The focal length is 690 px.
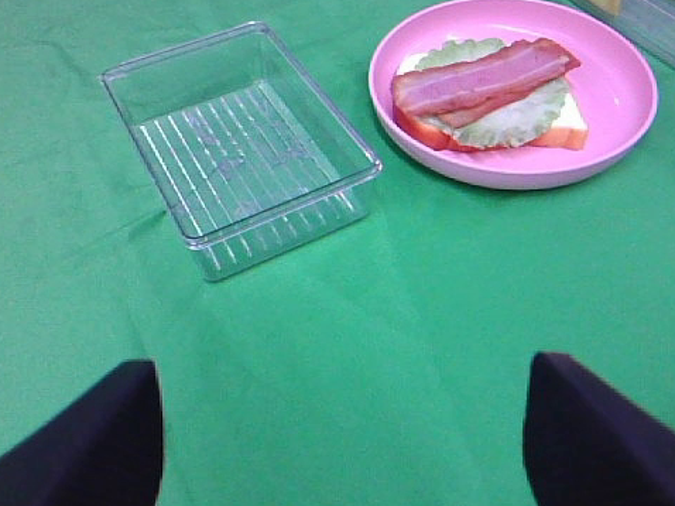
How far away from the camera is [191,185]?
499mm

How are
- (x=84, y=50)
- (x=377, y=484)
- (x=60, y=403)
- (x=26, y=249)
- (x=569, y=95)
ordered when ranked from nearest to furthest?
(x=377, y=484) → (x=60, y=403) → (x=26, y=249) → (x=569, y=95) → (x=84, y=50)

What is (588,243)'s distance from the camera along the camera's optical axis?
45.5 cm

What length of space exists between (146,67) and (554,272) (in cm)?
32.7

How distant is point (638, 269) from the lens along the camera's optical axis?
0.44 meters

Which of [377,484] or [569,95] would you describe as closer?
[377,484]

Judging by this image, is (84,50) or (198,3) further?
(198,3)

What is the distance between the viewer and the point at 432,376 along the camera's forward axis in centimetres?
40.0

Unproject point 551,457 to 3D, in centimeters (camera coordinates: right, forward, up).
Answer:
(3.3, 11.0, -3.1)

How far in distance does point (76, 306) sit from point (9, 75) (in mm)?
261

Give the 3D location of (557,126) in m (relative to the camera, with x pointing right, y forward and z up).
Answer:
(0.157, 0.496, 0.091)

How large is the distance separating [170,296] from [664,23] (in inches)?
17.14

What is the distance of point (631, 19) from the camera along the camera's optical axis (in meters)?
0.58

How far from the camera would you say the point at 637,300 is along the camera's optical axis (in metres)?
0.43

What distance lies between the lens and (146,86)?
0.53 m

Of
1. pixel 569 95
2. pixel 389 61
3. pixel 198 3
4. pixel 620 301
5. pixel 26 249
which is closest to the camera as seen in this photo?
pixel 620 301

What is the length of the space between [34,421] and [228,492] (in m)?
0.12

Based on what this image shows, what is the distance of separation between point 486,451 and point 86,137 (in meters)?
0.37

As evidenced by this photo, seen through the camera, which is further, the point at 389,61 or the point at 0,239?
the point at 389,61

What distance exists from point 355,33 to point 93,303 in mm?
329

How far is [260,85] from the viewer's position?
0.57 metres

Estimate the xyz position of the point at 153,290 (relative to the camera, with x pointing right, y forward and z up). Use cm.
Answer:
(-11.7, 44.3, -2.3)

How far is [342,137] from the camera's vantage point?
0.47 m
